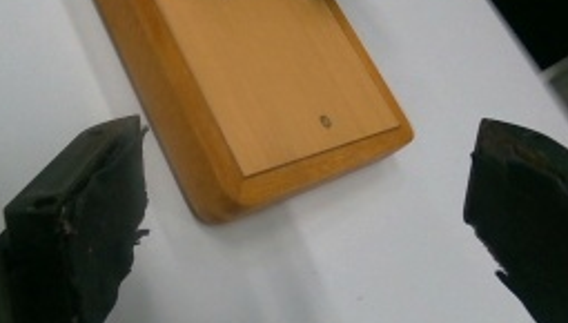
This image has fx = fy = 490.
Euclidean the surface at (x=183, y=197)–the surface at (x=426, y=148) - 160 mm
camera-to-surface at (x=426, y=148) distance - 275 mm
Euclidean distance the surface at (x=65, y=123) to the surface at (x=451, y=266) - 184 mm
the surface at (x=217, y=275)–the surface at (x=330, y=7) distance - 146 mm
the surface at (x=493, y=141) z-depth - 92 mm
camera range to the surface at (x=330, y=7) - 239 mm
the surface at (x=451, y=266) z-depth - 239 mm
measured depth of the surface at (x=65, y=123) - 149 mm
